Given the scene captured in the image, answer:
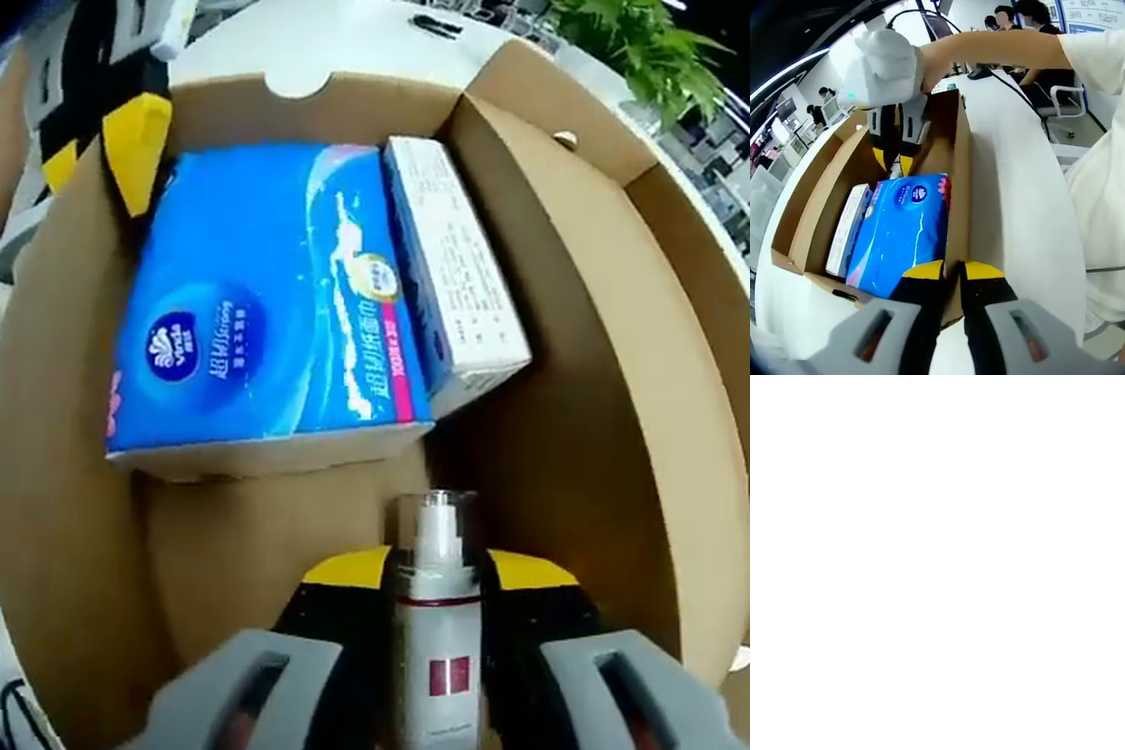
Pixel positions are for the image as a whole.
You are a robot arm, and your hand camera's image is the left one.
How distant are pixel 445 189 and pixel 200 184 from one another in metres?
0.097

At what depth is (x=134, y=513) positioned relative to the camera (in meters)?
0.110

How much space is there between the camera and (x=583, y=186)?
130 millimetres

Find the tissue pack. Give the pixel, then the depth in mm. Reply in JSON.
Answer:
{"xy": [264, 327], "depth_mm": 93}

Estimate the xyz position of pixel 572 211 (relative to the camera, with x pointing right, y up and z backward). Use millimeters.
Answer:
(68, 61, -104)

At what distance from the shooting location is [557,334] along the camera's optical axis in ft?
0.308

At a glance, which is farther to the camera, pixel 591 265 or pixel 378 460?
pixel 378 460

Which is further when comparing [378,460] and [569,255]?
[378,460]

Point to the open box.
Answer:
[61, 487]

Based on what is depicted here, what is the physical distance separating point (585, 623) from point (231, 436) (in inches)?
3.66

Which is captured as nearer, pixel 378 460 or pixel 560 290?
pixel 560 290

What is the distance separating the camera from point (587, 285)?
8.2cm

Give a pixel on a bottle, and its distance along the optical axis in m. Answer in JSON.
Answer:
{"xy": [431, 648], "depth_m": 0.087}

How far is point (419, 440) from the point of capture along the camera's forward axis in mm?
152

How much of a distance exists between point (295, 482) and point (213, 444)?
5.9 cm

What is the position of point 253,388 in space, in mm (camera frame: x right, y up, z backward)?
(-31, -3, -86)

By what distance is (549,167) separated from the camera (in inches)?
4.56

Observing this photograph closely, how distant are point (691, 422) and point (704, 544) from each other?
45mm

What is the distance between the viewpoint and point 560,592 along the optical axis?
6.7 centimetres

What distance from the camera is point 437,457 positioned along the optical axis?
0.149 metres
